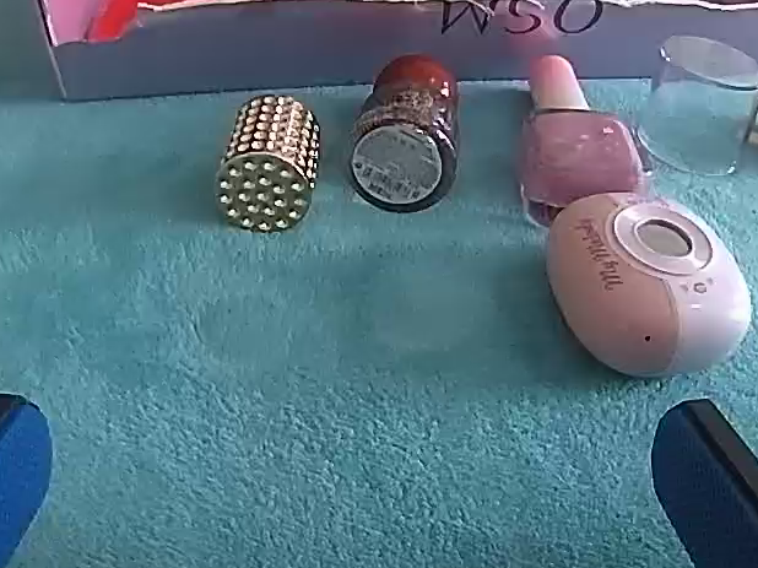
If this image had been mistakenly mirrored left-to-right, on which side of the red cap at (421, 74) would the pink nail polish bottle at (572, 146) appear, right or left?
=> left
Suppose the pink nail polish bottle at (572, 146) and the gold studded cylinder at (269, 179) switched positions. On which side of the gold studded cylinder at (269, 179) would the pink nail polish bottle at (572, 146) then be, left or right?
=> left
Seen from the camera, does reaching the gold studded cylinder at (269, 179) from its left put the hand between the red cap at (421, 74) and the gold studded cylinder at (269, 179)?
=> no
